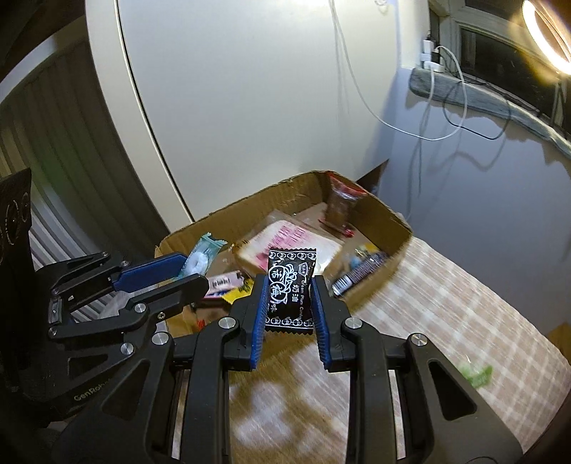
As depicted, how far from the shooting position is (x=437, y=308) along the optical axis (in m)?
0.201

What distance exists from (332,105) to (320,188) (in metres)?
0.201

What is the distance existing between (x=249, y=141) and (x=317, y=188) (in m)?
0.129

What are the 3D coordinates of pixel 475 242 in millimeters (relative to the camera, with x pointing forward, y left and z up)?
(517, -610, -55)

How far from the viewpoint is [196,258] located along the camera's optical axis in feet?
0.484

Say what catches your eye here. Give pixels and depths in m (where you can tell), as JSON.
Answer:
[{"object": "checked tablecloth", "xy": [446, 314], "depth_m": 0.193}, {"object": "green wrapper", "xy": [476, 375]}, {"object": "pink-and-white bread pack", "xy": [286, 243]}, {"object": "black plum candy packet", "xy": [290, 289], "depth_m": 0.119}, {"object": "red-brown packet", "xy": [341, 207], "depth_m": 0.268}, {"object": "white cabinet", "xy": [250, 89], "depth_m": 0.275}]

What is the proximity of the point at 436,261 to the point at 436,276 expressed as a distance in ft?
0.085

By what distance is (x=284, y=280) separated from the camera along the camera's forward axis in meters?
0.122

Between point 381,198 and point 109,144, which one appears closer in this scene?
point 109,144

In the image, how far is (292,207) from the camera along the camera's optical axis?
1.058 feet

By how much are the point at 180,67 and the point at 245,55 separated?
9.4 centimetres

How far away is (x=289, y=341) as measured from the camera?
18.7 centimetres

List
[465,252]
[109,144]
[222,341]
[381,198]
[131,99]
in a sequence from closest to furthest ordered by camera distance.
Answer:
[222,341] < [131,99] < [109,144] < [465,252] < [381,198]

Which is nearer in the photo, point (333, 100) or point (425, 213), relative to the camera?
point (333, 100)

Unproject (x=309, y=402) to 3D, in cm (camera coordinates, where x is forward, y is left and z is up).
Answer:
(15.8, -2.1, -16.7)

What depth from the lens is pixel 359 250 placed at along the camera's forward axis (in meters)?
0.242

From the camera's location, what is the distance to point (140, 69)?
16.4 cm

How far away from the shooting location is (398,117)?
55.8cm
